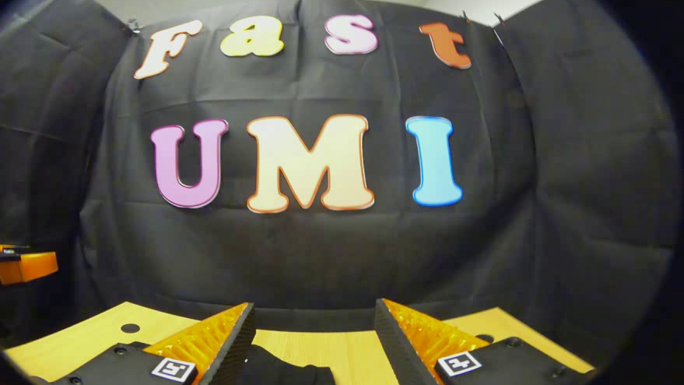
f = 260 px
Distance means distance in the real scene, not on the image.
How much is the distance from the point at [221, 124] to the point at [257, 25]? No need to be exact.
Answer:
52 cm
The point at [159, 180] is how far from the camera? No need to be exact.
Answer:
66 cm
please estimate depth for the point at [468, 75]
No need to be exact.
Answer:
79 cm
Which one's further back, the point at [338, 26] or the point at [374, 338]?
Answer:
the point at [338, 26]
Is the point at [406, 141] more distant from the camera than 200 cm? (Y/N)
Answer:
N
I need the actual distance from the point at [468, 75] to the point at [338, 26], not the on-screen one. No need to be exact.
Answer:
52 cm
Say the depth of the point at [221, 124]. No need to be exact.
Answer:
70 cm
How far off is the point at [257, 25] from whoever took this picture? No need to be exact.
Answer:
76 cm
